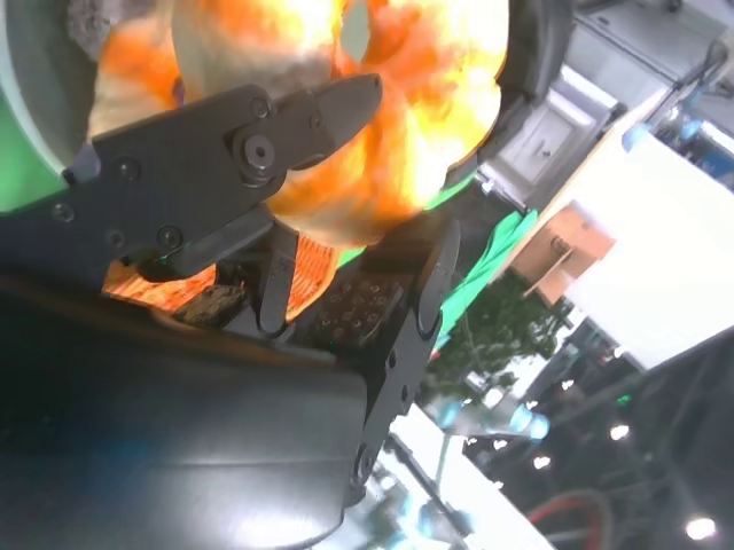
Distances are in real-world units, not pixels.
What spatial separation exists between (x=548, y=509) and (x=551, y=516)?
76 millimetres

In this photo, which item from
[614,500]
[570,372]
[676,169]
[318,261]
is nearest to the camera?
[318,261]

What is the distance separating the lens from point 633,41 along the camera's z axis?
6.409 ft

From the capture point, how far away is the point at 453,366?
4405 millimetres

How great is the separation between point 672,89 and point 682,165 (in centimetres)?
33.6

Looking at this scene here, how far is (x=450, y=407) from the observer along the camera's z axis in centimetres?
166.0

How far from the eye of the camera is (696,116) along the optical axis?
2201 mm

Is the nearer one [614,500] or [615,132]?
[615,132]

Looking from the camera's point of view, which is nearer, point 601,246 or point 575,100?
point 575,100

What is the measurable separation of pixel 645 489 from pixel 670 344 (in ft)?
8.253

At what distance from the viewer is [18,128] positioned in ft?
0.743

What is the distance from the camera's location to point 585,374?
17.027ft

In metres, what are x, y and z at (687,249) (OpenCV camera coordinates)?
(1.537, -0.120, 2.152)

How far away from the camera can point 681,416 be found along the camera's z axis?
454.7 centimetres

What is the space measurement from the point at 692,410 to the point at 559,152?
3.907 meters

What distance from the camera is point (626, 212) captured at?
224.4 centimetres

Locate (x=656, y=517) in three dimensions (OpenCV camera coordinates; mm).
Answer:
(2437, 2089, 3781)

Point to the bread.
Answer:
(436,68)
